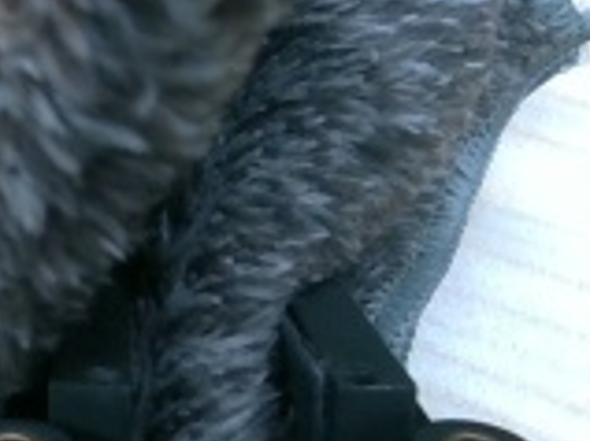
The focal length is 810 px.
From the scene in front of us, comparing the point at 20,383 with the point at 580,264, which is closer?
the point at 20,383

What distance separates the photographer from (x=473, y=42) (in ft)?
0.315

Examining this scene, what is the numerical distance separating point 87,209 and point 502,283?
10.8 centimetres

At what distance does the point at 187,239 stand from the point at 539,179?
0.343 ft

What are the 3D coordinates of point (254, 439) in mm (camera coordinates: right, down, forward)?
(-4, 23, 83)

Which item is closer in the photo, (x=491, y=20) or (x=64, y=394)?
(x=64, y=394)

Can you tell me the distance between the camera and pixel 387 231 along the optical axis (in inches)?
4.39

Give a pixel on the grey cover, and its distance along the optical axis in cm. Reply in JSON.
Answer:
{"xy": [231, 161], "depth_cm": 8.9}

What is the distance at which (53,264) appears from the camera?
0.074 meters

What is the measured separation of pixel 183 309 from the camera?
0.086 metres

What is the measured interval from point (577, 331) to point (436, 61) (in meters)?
0.086

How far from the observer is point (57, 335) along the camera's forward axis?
79 mm

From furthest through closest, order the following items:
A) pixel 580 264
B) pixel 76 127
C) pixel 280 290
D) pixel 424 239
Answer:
pixel 580 264
pixel 424 239
pixel 280 290
pixel 76 127

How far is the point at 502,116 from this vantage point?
138 mm

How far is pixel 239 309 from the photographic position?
0.285 feet

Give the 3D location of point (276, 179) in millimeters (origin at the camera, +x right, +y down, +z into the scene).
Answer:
(-2, -4, 89)

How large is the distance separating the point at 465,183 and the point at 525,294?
4.0 cm

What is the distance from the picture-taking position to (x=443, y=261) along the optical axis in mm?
134
